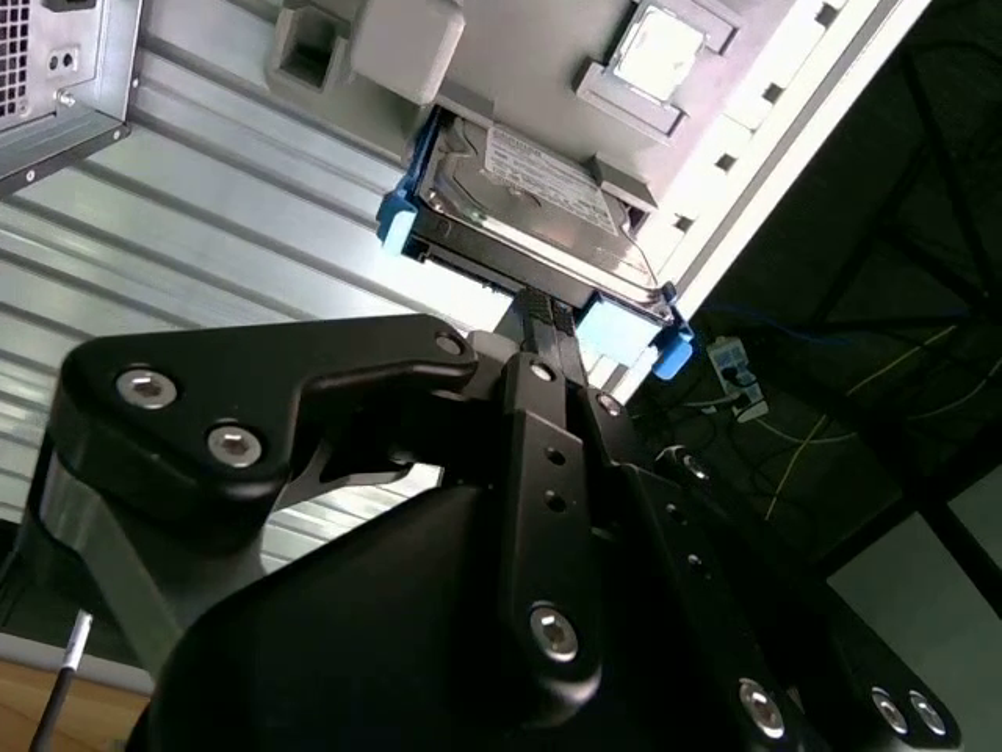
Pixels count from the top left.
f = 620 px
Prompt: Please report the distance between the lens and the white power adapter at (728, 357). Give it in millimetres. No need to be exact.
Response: 1370

